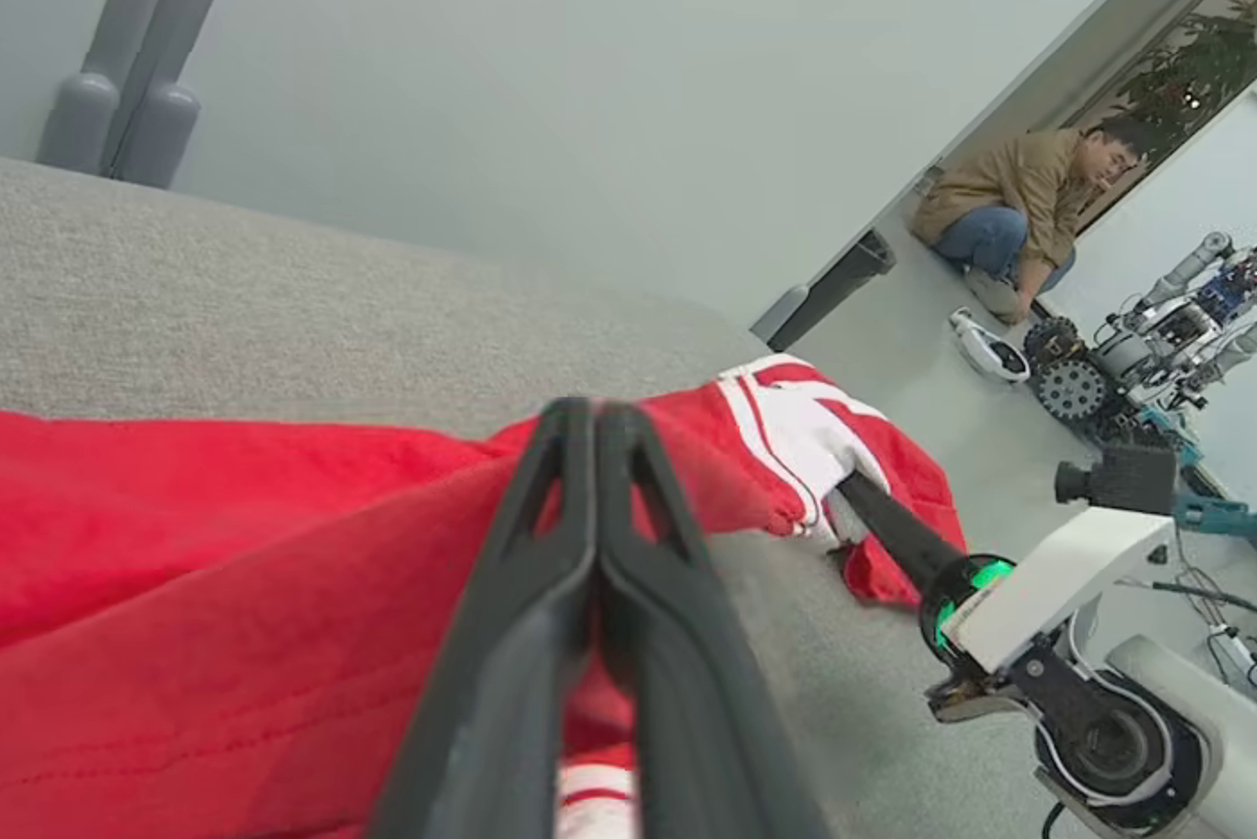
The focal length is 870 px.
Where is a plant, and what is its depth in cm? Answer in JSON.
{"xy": [1218, 49], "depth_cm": 324.4}
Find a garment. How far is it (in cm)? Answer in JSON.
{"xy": [1019, 175], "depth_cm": 321.0}
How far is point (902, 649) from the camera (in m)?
0.50
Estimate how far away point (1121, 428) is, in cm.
282.1
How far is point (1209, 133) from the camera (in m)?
3.24
